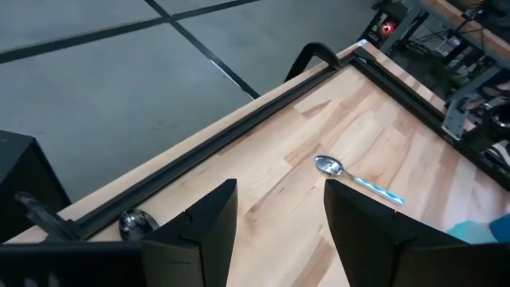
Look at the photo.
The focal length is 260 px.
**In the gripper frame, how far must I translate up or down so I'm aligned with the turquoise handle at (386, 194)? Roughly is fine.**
Down 18 cm.

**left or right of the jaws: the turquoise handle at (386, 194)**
Right.

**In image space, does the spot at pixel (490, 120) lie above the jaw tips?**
Yes.

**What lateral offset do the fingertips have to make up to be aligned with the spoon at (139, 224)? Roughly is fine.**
Left 14 cm.

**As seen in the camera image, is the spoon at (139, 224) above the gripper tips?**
No.

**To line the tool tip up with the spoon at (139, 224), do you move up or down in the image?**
Down.

